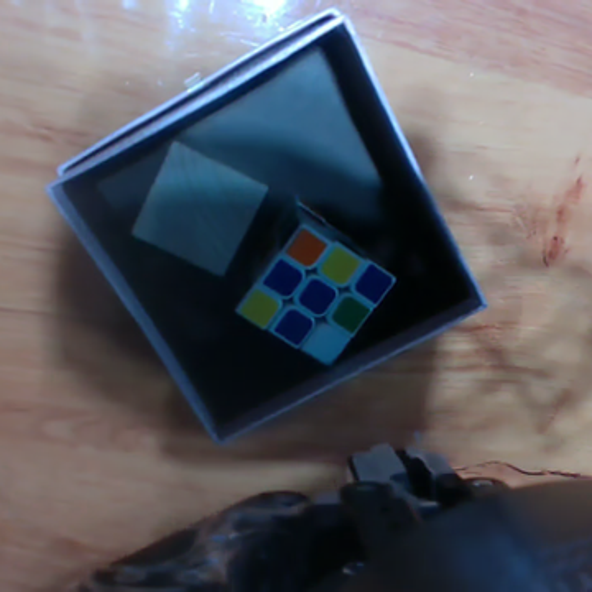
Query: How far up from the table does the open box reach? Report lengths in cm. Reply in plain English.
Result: It stands 7.1 centimetres high.
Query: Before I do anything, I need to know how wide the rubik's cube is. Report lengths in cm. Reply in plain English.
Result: Best guess: 5.5 centimetres.
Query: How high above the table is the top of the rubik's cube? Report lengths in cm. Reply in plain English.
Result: It reaches 6.8 centimetres.
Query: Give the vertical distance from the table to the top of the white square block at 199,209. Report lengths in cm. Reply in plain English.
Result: It reaches 5.9 centimetres.
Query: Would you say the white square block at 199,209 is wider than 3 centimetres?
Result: yes
